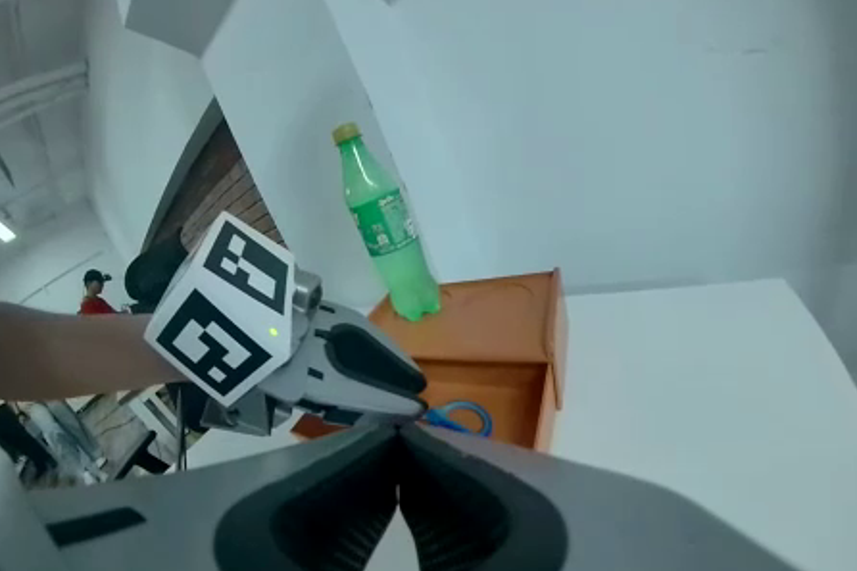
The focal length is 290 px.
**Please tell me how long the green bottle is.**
Around 23.6 cm long.

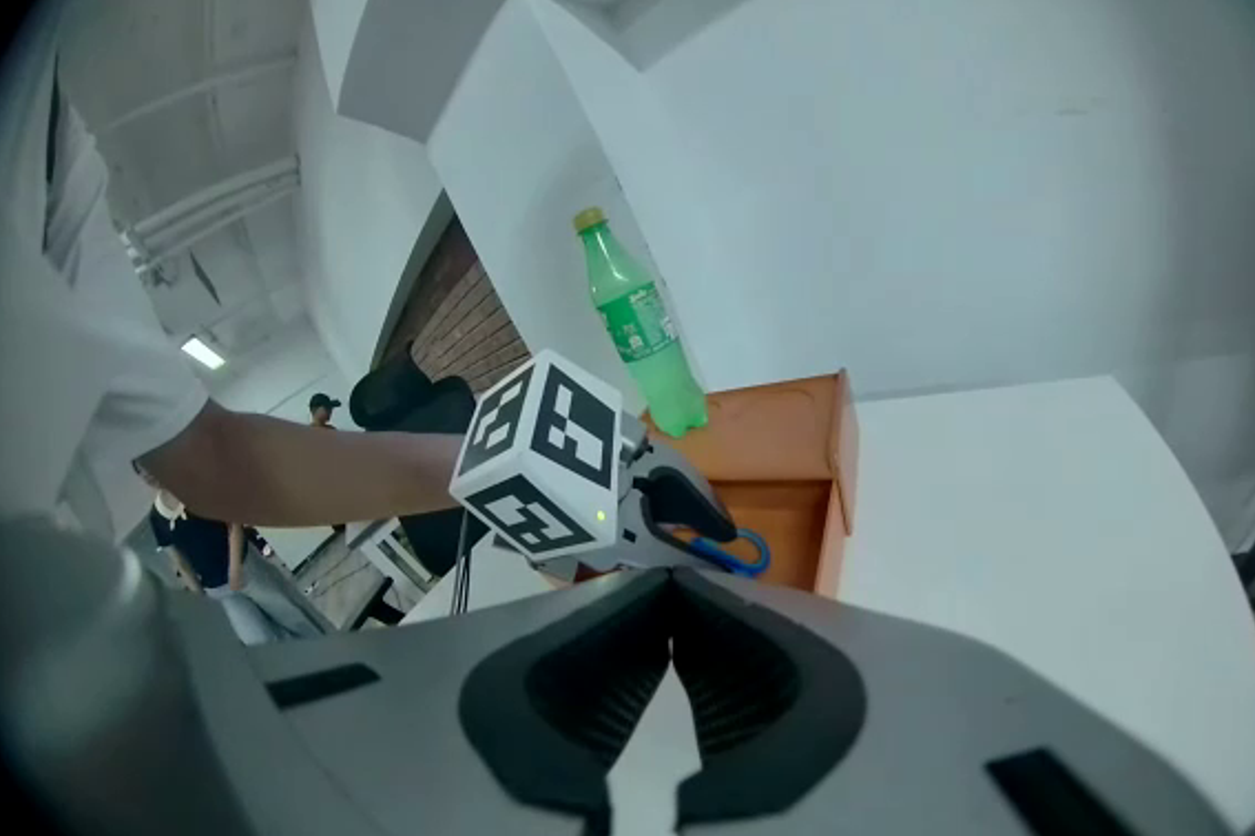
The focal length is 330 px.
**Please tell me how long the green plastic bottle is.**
Around 23.9 cm long.

